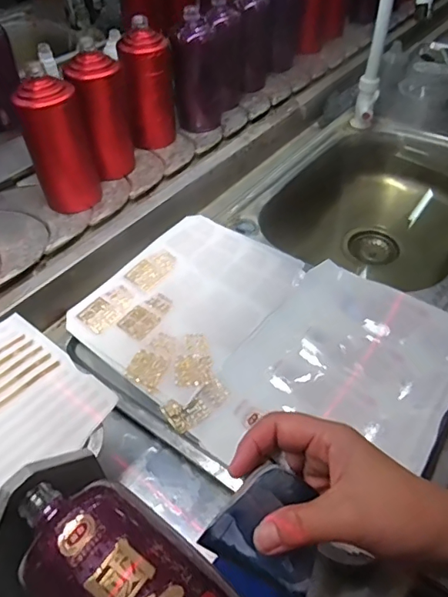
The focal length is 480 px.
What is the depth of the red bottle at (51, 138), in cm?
64.4
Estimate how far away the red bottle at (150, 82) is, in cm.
76.4
